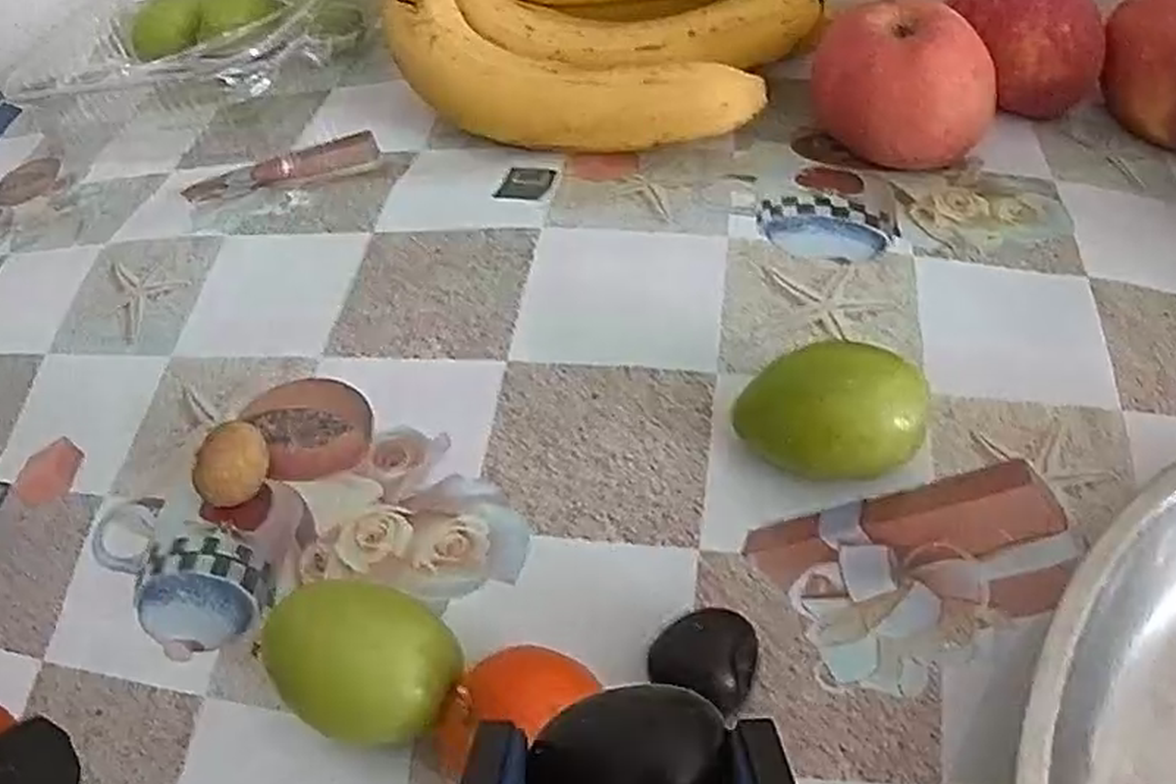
The width of the green fruit at (827, 411) is 3.7 cm.
Taking its longest dimension, the green fruit at (827, 411) measures about 5.2 cm.
The segment joining the tangerine at (517, 683) and the green fruit at (827, 411) has a length of 10.4 cm.
In terms of distance to the camera, between the tangerine at (517, 683) and the green fruit at (827, 411) the larger belongs to the green fruit.
